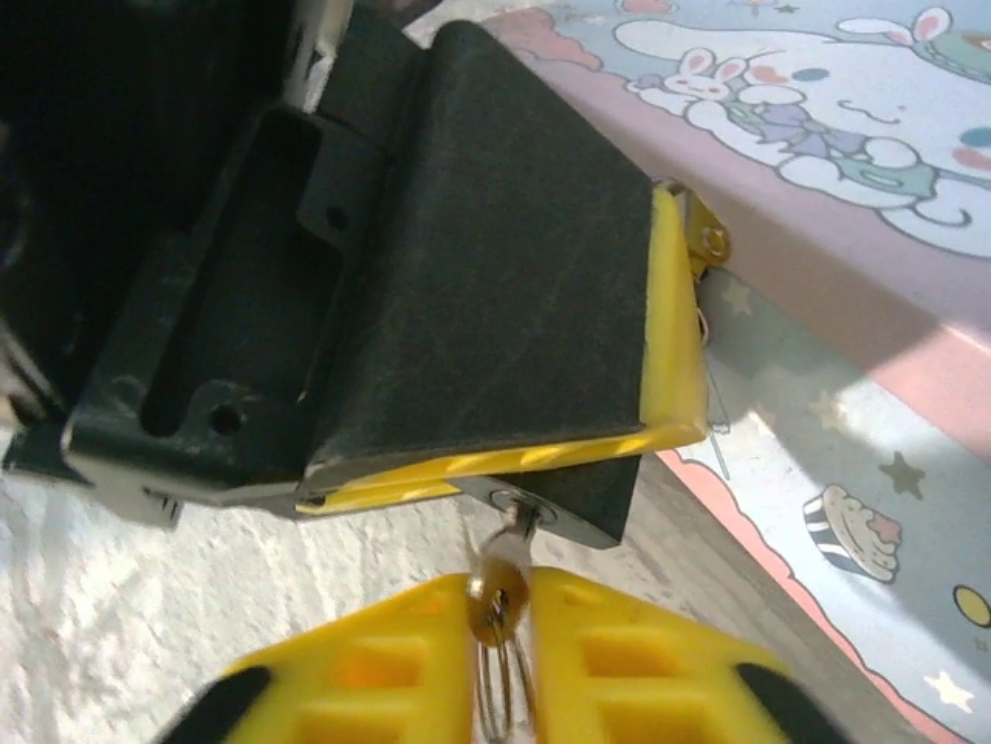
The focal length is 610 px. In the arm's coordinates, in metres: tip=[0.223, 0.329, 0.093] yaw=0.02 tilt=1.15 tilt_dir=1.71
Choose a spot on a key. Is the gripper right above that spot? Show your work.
Key: at (496, 597)
Where the gripper would land: (504, 601)
Offset right in the picture: about 0.002 m
Offset up in the picture: about -0.003 m
Picture right, in the arm's axes = (cos(yaw), sin(yaw)) = (cos(0.02), sin(0.02)) = (1.000, 0.020)
Picture up, in the arm's axes = (-sin(yaw), cos(yaw)) = (-0.020, 1.000)
Move = offset right * picture right + offset up * picture up = 0.002 * (1.000, 0.020) + (-0.003) * (-0.020, 1.000) = (0.002, -0.003) m
New position = tip + move = (0.223, 0.329) + (0.002, -0.003) = (0.225, 0.326) m
Distance to move = sqrt(0.002^2 + (-0.003)^2) = 0.004 m
Lined up (within 0.02 m)? 0.004 < 0.02, so yes
